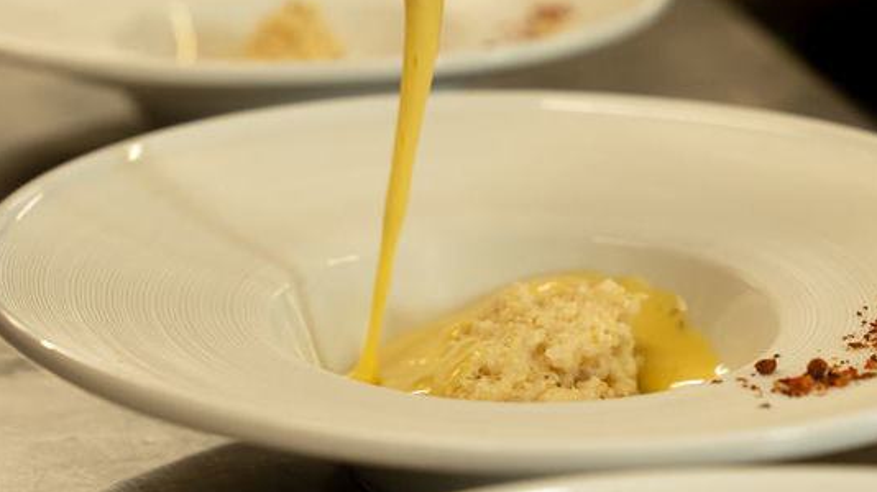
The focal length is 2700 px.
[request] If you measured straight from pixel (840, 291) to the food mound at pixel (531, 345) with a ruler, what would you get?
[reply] 0.080 meters.
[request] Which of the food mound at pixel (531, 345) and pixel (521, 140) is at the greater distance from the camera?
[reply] Pixel (521, 140).
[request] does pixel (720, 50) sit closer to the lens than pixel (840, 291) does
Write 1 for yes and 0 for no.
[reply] 0
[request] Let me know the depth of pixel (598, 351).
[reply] 0.655 meters.
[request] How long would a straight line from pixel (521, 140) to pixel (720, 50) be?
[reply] 0.232 meters.
